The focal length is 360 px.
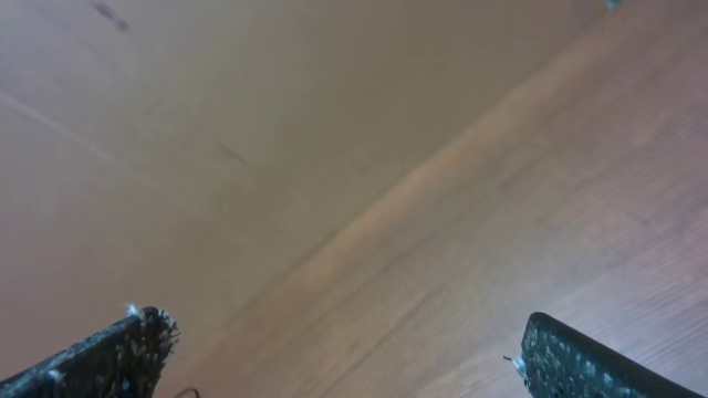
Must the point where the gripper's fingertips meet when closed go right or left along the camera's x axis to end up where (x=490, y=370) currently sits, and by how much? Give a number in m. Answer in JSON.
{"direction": "right", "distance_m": 0.175}

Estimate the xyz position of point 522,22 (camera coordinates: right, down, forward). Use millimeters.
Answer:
(296, -301, 612)

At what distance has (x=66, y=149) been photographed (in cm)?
54.9

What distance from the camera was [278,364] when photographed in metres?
0.684

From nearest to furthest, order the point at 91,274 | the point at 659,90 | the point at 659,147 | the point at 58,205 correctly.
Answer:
1. the point at 659,147
2. the point at 659,90
3. the point at 58,205
4. the point at 91,274

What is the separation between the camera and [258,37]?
526 mm

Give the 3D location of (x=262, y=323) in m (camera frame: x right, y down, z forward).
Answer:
(-0.192, 0.274, 0.779)

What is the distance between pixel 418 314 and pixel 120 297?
61.4 centimetres

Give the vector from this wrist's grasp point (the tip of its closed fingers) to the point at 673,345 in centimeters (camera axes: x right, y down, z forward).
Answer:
(32.1, 11.2, 25.9)

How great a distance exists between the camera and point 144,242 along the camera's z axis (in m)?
0.680

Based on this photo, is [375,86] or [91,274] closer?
[375,86]

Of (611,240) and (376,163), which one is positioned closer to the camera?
(611,240)

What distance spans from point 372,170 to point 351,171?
0.043 metres

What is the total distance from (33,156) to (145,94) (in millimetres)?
199

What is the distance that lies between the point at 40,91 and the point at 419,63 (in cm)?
56.9

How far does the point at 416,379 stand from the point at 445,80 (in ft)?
1.612

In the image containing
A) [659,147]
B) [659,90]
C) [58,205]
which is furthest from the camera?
[58,205]

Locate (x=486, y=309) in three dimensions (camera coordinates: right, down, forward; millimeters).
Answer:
(186, 153, 491)

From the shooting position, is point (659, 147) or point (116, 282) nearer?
point (659, 147)

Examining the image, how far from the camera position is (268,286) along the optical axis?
0.828 m

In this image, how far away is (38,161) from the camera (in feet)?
1.797

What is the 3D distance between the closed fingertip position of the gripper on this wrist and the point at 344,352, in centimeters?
55.5

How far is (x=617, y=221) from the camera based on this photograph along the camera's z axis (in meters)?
0.445

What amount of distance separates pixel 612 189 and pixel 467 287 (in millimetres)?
232

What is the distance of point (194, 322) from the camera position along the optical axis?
83.6 cm

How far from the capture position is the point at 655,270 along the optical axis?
1.294 ft

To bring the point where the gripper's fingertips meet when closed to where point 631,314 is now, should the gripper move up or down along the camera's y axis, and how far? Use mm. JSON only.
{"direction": "down", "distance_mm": 93}
